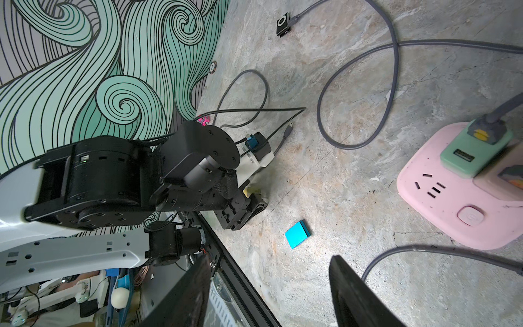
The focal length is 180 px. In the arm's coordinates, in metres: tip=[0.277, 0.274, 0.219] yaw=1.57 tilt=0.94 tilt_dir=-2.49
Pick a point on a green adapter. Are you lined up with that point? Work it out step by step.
Green adapter: pixel (473, 153)
Going straight down, the gripper lands at: (366, 230)
Gap right in the picture ~ 0.103 m
Gap up in the picture ~ 0.068 m
Picture right, in the arm's axes = (cos(yaw), sin(yaw)) = (cos(1.57), sin(1.57)) = (0.001, 1.000)
Picture up, in the arm's axes = (-sin(yaw), cos(yaw)) = (-1.000, 0.001)
Move = gap right * picture right + gap up * picture up = 0.103 * (0.001, 1.000) + 0.068 * (-1.000, 0.001) = (-0.068, 0.103) m
Goal = tip + move = (0.277, 0.274) + (-0.068, 0.103) = (0.209, 0.377) m
Length of the move = sqrt((-0.068)**2 + 0.103**2) = 0.123 m
Lined up (within 0.02 m)? 0.123 >= 0.02, so no
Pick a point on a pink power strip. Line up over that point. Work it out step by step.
Pink power strip: pixel (453, 215)
Going straight down, the gripper lands at: (366, 230)
Gap right in the picture ~ 0.087 m
Gap up in the picture ~ 0.021 m
Picture right, in the arm's axes = (cos(yaw), sin(yaw)) = (cos(1.57), sin(1.57)) = (0.001, 1.000)
Picture up, in the arm's axes = (-sin(yaw), cos(yaw)) = (-1.000, 0.001)
Move = gap right * picture right + gap up * picture up = 0.087 * (0.001, 1.000) + 0.021 * (-1.000, 0.001) = (-0.021, 0.087) m
Goal = tip + move = (0.277, 0.274) + (-0.021, 0.087) = (0.256, 0.361) m
Length of the move = sqrt((-0.021)**2 + 0.087**2) = 0.089 m
Lined up to begin with (within 0.02 m)? 0.089 >= 0.02, so no
